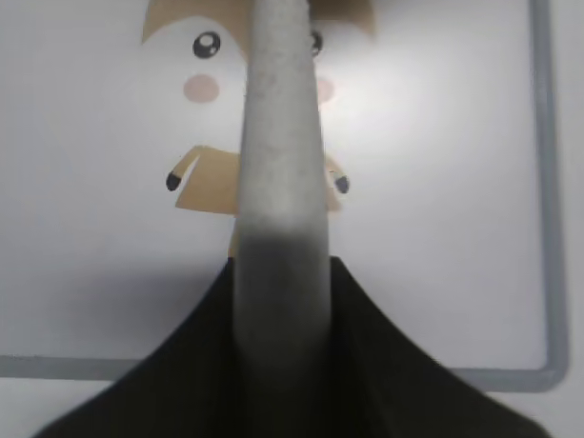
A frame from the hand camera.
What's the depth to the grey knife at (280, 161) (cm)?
9.6

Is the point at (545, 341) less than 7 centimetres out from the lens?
no

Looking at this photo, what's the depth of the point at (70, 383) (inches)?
7.1

